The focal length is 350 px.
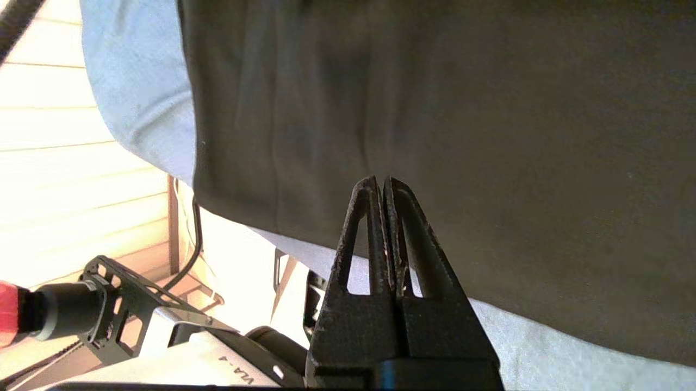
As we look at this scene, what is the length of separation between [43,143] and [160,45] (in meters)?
1.378

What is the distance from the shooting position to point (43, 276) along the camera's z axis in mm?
1513

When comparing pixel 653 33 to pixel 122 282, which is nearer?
pixel 653 33

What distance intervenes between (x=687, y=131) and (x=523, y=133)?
57 millimetres

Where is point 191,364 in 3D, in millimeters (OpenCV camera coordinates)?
(-202, 218, 442)

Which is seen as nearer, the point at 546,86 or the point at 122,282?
the point at 546,86

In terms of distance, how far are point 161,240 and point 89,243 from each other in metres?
0.329

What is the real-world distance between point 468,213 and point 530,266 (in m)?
0.041

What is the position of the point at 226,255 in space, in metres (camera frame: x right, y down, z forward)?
(-0.566, 0.279, 1.609)

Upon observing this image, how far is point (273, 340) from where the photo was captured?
0.568 meters

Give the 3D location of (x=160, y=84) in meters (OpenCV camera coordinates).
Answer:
(-0.213, -0.125, 0.391)

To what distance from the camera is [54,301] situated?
0.549 meters

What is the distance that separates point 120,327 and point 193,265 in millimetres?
1263

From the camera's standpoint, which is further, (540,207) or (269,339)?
(269,339)

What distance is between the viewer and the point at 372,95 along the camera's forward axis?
20.5 centimetres

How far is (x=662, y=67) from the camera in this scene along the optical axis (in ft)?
0.424

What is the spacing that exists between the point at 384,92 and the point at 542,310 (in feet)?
0.477

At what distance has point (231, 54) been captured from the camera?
265 mm

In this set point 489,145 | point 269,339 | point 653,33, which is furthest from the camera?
point 269,339

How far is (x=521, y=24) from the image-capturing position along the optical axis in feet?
0.508

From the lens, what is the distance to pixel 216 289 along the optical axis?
1.691 metres

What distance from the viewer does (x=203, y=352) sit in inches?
18.50

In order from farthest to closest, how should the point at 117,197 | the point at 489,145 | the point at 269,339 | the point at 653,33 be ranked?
the point at 117,197 → the point at 269,339 → the point at 489,145 → the point at 653,33
